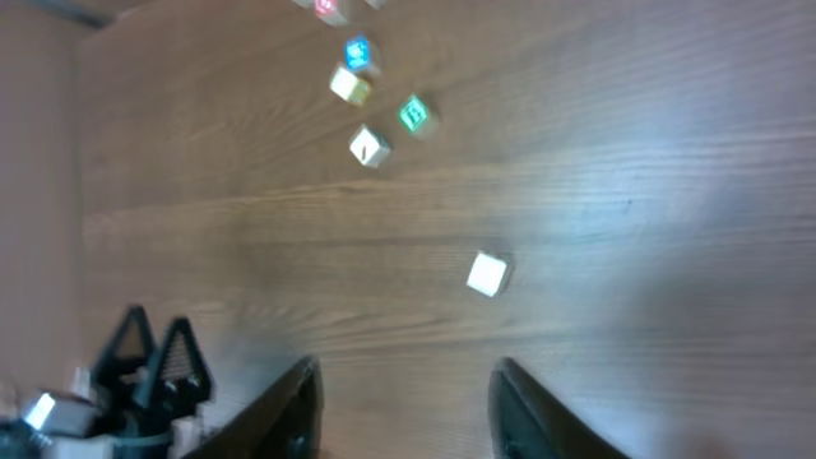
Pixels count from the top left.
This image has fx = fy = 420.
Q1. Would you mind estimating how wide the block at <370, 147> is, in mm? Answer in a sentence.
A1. Width-wise, the block at <370, 147> comes in at 43 millimeters.

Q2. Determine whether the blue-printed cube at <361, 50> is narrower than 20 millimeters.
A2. no

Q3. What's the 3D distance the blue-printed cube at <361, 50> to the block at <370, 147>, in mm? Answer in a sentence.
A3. The direct distance between the blue-printed cube at <361, 50> and the block at <370, 147> works out to 113 millimeters.

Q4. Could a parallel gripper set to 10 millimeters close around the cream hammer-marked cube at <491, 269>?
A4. no

